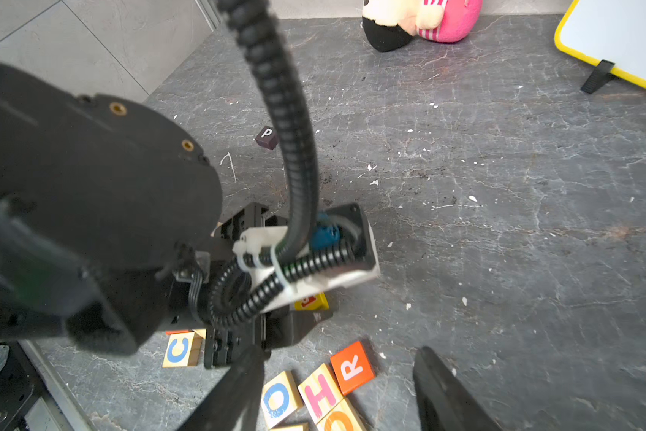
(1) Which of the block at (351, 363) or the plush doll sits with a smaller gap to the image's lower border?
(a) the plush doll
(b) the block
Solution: (b) the block
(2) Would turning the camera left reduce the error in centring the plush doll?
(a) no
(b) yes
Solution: (a) no
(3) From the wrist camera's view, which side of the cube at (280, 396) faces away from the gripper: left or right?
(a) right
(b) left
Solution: (b) left
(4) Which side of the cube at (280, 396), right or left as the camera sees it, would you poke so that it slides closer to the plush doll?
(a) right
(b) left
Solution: (b) left
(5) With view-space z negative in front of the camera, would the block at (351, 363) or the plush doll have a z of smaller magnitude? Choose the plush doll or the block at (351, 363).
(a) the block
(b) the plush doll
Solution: (a) the block
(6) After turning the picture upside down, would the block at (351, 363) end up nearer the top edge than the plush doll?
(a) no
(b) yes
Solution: (b) yes
